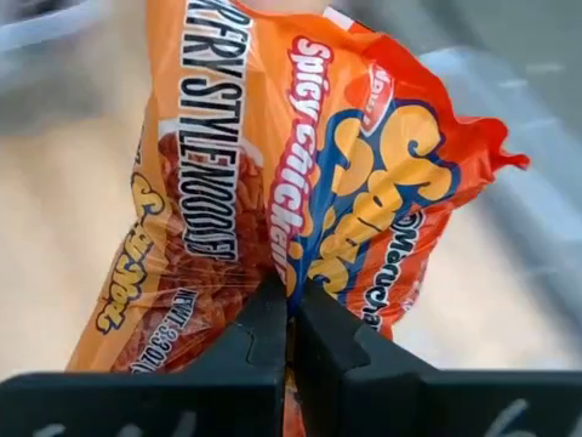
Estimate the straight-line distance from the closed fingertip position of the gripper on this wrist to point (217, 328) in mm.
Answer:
25

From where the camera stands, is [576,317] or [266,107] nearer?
[266,107]

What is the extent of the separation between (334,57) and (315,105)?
0.053ft

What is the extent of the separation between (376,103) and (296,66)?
0.025 metres

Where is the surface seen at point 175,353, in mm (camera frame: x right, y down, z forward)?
(-34, 40, 114)

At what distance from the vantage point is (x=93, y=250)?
14.02 inches

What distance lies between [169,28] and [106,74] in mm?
377

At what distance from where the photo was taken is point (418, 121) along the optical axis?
0.382 ft

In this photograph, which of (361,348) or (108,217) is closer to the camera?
(361,348)

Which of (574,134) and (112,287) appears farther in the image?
(574,134)

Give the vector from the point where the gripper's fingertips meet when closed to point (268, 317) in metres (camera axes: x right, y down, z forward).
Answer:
(-0.004, 0.000, -0.032)

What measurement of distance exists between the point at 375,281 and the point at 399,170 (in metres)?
0.034

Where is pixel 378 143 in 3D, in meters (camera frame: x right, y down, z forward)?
(0.024, -0.021, 0.113)

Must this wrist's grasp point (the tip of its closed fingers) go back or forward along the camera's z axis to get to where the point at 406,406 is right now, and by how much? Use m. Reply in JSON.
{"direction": "back", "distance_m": 0.065}

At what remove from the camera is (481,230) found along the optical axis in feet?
1.249

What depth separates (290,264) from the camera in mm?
98

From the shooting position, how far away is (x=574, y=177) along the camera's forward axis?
0.438 metres

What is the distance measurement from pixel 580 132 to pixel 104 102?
0.532 metres

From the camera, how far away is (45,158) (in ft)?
1.218

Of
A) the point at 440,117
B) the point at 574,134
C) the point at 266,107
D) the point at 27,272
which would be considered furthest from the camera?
the point at 574,134

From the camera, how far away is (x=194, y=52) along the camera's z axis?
3.71 inches

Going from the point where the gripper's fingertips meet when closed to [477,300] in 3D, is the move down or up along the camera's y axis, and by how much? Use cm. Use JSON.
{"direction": "down", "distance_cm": 5.2}

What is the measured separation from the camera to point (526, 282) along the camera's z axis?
37.1cm

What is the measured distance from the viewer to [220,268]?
114 millimetres

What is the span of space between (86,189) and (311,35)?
337 mm

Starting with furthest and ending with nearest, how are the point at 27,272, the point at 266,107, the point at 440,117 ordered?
the point at 27,272 > the point at 440,117 > the point at 266,107

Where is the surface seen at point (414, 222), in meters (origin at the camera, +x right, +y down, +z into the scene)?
(0.037, 0.001, 0.123)
